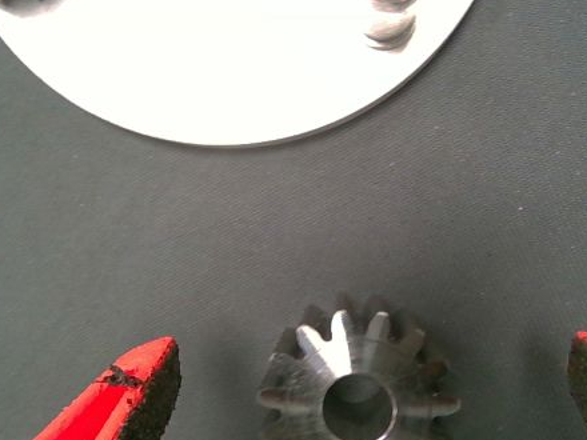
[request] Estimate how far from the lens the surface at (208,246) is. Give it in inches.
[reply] That's 5.3 in.
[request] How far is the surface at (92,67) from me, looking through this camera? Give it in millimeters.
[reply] About 132 mm.
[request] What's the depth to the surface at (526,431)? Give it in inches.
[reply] About 5.0 in from the camera.
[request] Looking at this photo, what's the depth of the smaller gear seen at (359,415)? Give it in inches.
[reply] 4.5 in from the camera.
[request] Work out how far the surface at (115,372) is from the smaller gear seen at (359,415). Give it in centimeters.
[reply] The distance is about 5.7 cm.
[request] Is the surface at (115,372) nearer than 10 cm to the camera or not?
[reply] yes
